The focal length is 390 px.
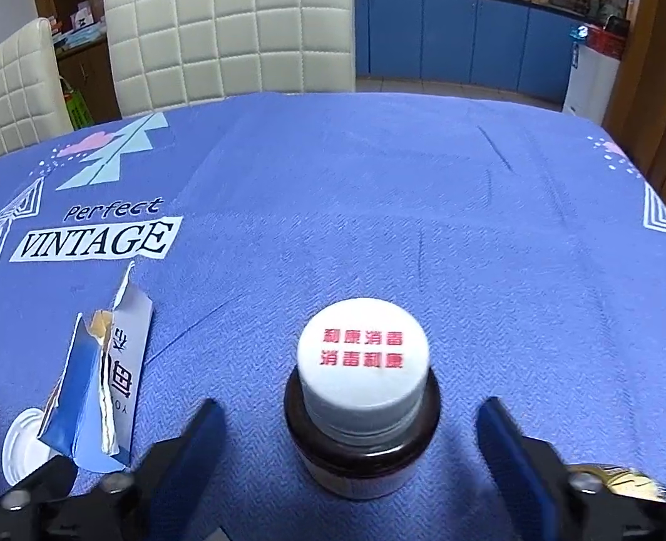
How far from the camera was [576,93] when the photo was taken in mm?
1496

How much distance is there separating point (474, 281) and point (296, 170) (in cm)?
14.7

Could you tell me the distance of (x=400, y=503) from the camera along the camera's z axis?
4.57 inches

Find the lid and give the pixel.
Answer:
(26, 450)

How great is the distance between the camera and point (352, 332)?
8.6 cm

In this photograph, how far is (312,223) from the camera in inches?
8.79

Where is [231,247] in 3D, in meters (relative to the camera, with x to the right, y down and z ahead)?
(-0.058, -0.014, 0.214)

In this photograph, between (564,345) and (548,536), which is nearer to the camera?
(548,536)

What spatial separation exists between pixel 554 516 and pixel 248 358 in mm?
135

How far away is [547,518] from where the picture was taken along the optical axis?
0.06 m

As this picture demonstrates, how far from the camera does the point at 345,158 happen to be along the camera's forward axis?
274mm

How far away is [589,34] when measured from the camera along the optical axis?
1.22 m

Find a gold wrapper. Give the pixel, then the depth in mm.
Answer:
[623, 479], 82 mm

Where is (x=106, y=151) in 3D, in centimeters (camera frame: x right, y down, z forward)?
(-23.7, -12.9, 34.2)

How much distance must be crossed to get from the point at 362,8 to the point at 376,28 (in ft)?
0.60

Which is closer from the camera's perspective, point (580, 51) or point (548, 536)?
point (548, 536)

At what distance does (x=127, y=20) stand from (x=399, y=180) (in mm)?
535

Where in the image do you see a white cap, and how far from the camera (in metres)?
[364, 402], 0.075 metres

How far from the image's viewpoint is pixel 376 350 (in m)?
0.08

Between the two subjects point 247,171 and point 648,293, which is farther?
point 247,171
